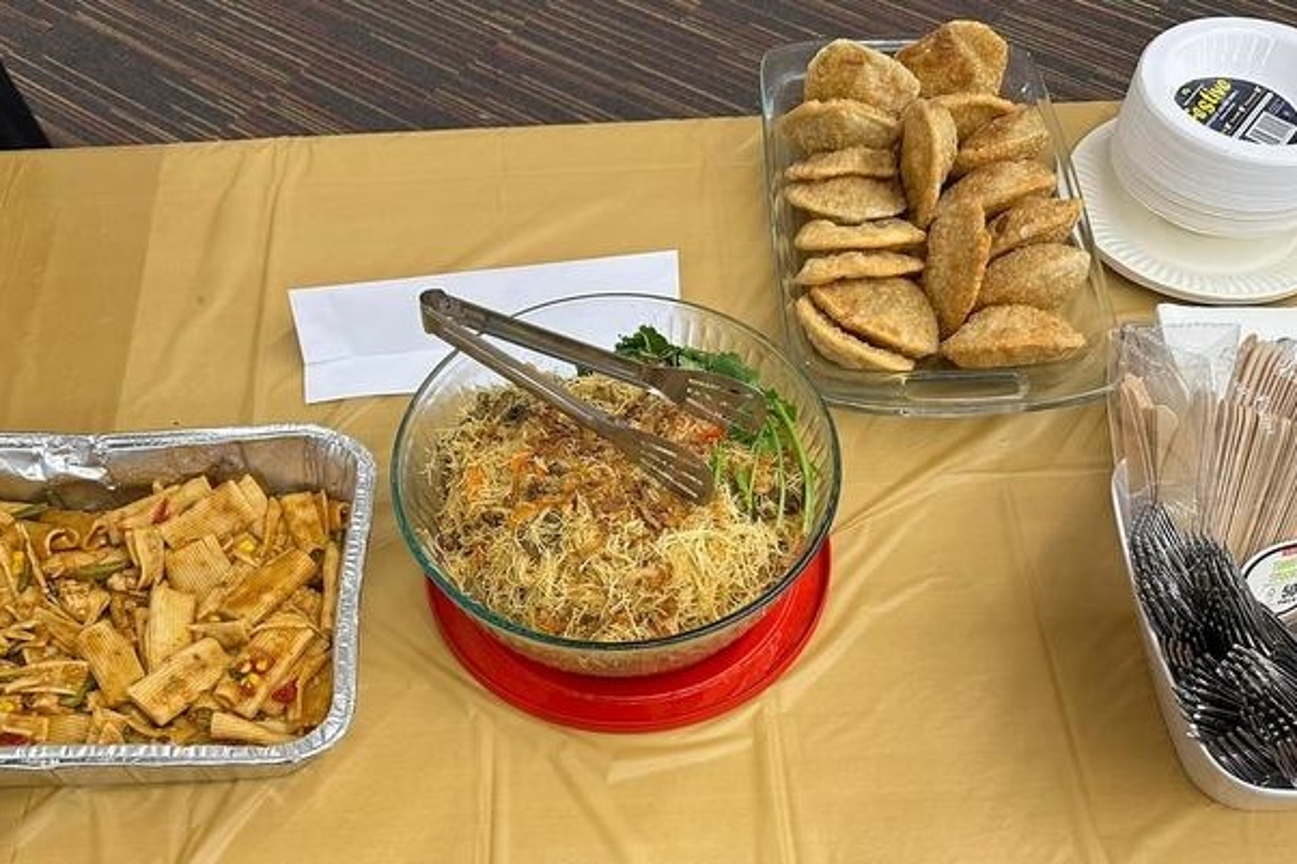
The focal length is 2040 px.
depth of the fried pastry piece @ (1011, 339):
1.39m
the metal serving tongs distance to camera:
1.27m
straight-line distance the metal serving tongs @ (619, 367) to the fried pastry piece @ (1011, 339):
0.29m
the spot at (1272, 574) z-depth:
1.23m
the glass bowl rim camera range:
1.19m
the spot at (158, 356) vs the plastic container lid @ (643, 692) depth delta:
0.19m
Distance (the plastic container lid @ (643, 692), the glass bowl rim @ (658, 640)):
0.09m
